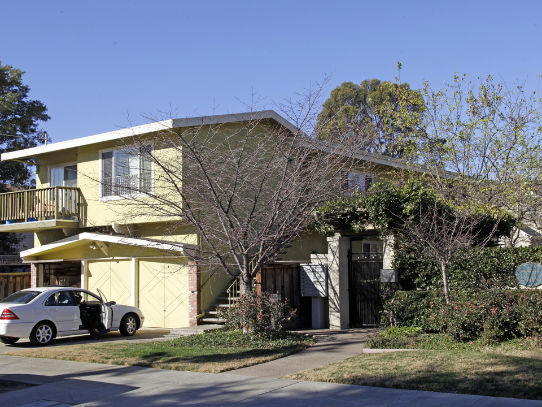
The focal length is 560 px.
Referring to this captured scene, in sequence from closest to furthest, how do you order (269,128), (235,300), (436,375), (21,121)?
(436,375) < (235,300) < (269,128) < (21,121)

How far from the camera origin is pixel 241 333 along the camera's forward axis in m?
12.9

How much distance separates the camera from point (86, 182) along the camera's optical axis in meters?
19.0

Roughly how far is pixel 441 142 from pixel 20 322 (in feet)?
46.0

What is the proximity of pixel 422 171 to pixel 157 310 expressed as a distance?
1017cm

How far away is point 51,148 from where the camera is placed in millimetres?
19469

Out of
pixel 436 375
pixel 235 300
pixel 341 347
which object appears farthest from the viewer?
pixel 235 300

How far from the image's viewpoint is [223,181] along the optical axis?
43.2 ft

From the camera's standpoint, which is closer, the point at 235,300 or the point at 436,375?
the point at 436,375

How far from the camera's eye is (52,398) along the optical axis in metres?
8.09

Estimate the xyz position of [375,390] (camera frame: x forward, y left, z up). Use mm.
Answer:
(7658, -1438, -2583)

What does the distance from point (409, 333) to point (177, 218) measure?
738 centimetres

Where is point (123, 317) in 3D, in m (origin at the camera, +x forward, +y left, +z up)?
(15.24, 4.05, -3.13)

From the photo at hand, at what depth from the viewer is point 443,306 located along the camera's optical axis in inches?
446

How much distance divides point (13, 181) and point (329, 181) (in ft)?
74.9

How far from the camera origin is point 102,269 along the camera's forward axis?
1880cm

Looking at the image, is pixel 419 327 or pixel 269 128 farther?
pixel 269 128

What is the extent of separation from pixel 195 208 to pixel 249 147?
3.42 metres

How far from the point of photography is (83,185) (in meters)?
19.1

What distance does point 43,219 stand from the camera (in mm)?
19048

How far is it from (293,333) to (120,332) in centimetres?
514

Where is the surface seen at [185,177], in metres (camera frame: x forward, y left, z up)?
(13.28, 2.04, 0.63)
